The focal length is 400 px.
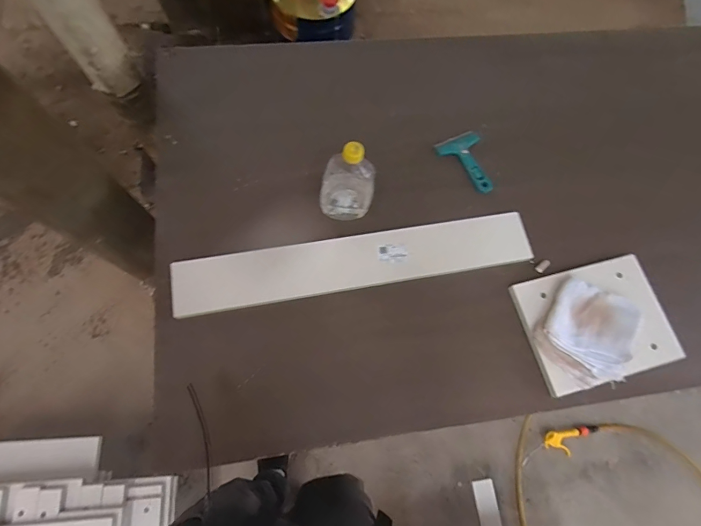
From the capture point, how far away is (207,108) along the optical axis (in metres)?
0.801

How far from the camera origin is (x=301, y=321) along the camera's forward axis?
69.6cm

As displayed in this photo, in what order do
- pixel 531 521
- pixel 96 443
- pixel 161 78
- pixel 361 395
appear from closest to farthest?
pixel 361 395, pixel 161 78, pixel 96 443, pixel 531 521

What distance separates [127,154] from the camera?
1406 millimetres

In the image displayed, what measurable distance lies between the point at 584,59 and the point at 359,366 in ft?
2.796

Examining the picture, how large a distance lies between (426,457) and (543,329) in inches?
28.86

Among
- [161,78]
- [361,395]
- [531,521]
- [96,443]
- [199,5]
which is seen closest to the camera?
[361,395]

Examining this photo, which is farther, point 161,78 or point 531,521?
point 531,521

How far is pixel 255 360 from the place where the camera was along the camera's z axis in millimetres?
675

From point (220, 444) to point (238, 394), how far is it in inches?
3.08

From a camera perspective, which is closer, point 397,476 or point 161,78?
point 161,78

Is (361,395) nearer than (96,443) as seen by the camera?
Yes

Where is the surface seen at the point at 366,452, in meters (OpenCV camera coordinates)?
(0.051, 0.594, 1.239)

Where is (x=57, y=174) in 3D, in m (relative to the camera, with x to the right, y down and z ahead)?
(-0.481, -0.146, 0.650)

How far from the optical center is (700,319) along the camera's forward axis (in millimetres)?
752

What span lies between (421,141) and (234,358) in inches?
22.62

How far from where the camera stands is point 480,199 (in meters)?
0.810

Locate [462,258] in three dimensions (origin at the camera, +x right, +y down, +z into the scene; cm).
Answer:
(21.1, -0.8, 74.8)

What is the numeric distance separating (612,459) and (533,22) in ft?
6.132

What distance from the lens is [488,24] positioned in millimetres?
1889

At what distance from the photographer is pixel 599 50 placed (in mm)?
894

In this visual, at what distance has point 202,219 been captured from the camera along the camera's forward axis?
2.460 ft

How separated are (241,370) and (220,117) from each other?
499 mm
